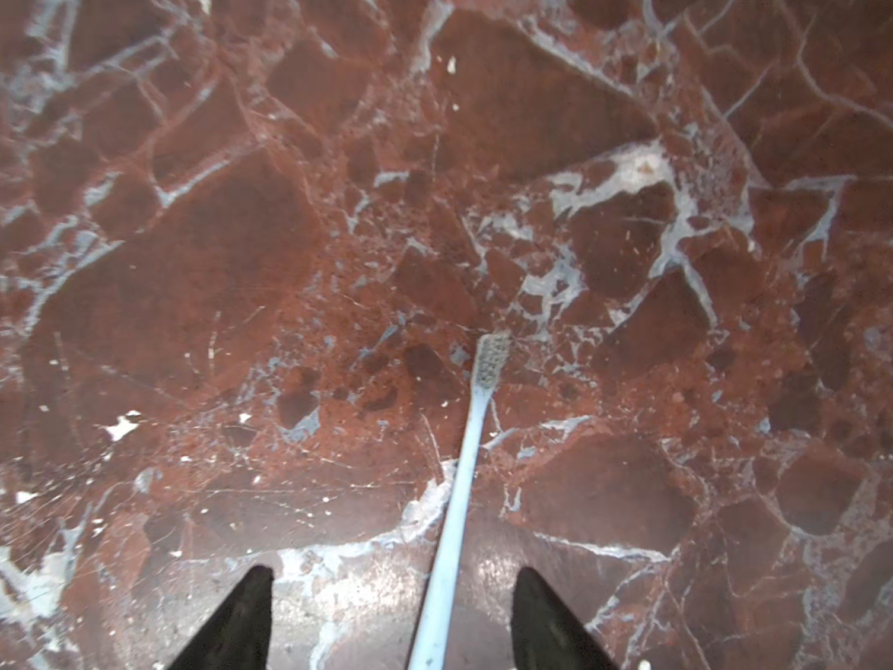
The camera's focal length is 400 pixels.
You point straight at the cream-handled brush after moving one inch to the right and four inches down.
